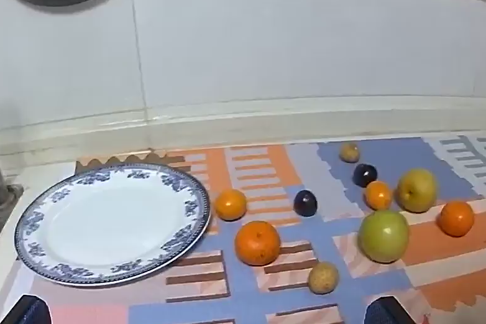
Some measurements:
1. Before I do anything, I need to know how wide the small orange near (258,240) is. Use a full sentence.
The breadth of the small orange near (258,240) is about 40 millimeters.
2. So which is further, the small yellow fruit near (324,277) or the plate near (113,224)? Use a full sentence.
Measured from the camera, the farther of the small yellow fruit near (324,277) and the plate near (113,224) is the plate.
